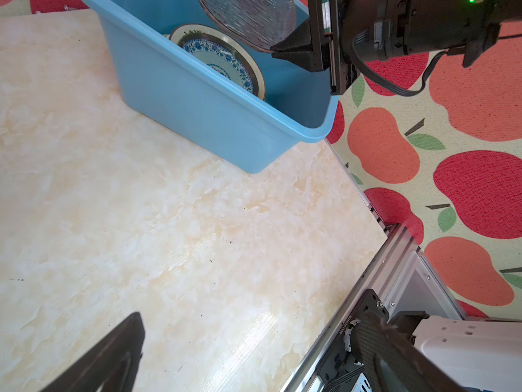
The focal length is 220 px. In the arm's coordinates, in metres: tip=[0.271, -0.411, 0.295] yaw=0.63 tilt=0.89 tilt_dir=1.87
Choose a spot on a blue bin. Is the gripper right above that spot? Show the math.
Blue bin: at (247, 129)
Spot straight below the gripper: (181, 296)
Gap right in the picture ≈ 0.051 m
Gap up in the picture ≈ 0.201 m
Picture right, in the arm's axes = (cos(yaw), sin(yaw)) = (cos(0.63), sin(0.63)) = (0.808, 0.589)
Picture up, in the arm's axes = (-sin(yaw), cos(yaw)) = (-0.589, 0.808)
Move = gap right × picture right + gap up × picture up = 0.051 × (0.808, 0.589) + 0.201 × (-0.589, 0.808) = (-0.077, 0.192) m
Target = tip + move = (0.271, -0.411) + (-0.077, 0.192) = (0.194, -0.219) m
Length of the move = √((-0.077)² + 0.192²) = 0.207 m
Lined up (within 0.02 m)? 0.207 ≥ 0.02, so no
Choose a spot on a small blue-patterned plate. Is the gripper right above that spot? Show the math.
Small blue-patterned plate: at (205, 42)
Spot straight below the gripper: (181, 296)
Gap right in the picture ≈ -0.009 m, after correcting for the viewing angle (in raw pixels, the point is right of the landing spot)
Gap up in the picture ≈ 0.402 m
Picture right, in the arm's axes = (cos(yaw), sin(yaw)) = (cos(0.63), sin(0.63)) = (0.808, 0.589)
Picture up, in the arm's axes = (-sin(yaw), cos(yaw)) = (-0.589, 0.808)
Move = gap right × picture right + gap up × picture up = -0.009 × (0.808, 0.589) + 0.402 × (-0.589, 0.808) = (-0.244, 0.320) m
Target = tip + move = (0.271, -0.411) + (-0.244, 0.320) = (0.027, -0.091) m
Length of the move = √((-0.244)² + 0.320²) = 0.402 m
Lined up (within 0.02 m)? 0.402 ≥ 0.02, so no
